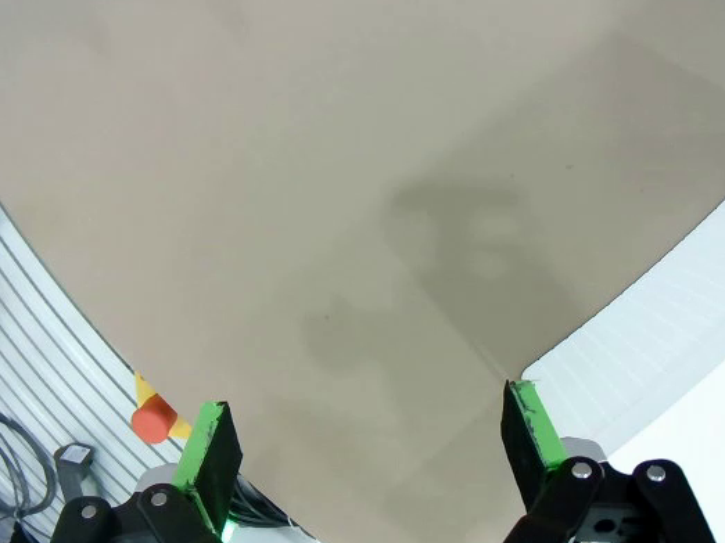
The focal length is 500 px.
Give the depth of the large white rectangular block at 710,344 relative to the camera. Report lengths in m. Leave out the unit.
0.213
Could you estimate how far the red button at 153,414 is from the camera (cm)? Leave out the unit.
41.3
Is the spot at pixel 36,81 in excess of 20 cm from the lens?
yes
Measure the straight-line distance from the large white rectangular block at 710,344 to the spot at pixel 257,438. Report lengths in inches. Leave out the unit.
12.3
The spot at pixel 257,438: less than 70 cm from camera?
yes
